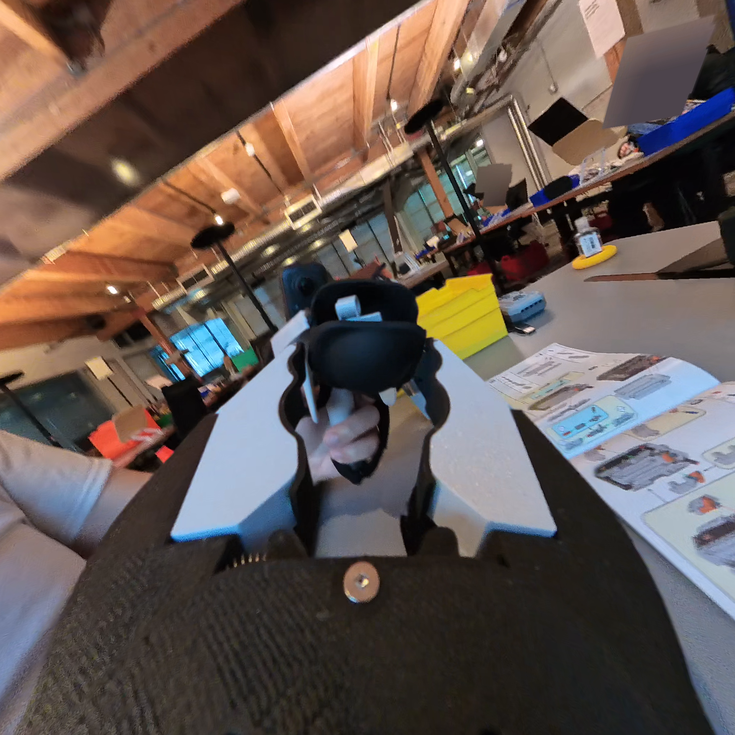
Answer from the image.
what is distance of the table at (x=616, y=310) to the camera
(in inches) approx. 15.2 inches
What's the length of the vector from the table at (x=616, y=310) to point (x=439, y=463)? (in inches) approx. 17.3 inches
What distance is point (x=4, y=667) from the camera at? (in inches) approx. 8.2 inches
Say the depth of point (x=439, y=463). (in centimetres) approx. 7.5 centimetres
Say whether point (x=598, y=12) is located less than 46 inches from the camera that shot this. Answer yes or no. no
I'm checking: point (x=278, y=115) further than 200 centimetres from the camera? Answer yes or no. yes
